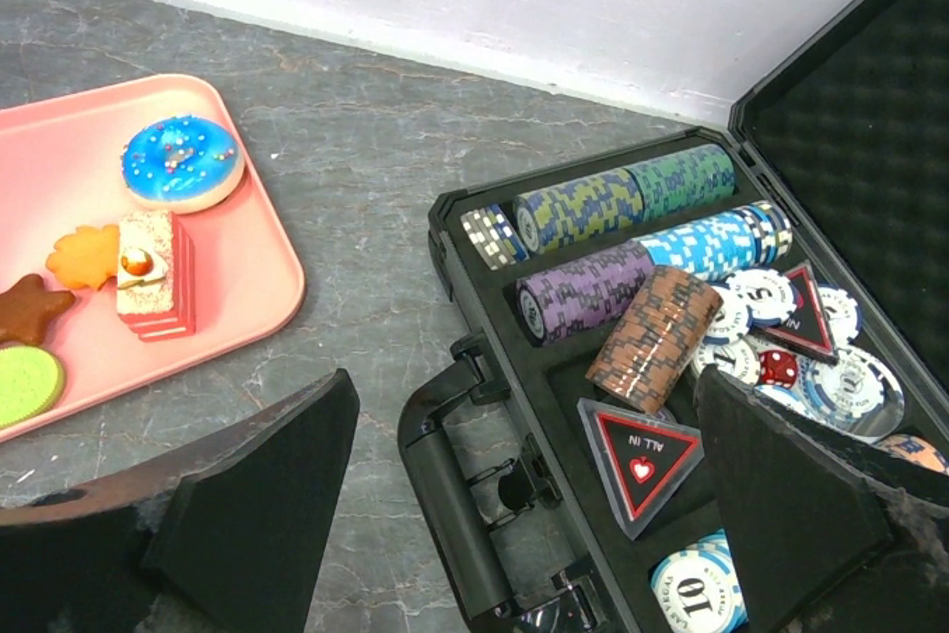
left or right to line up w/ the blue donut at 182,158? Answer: left
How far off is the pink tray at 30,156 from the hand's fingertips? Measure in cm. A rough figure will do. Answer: 41
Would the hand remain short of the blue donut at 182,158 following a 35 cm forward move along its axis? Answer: nope
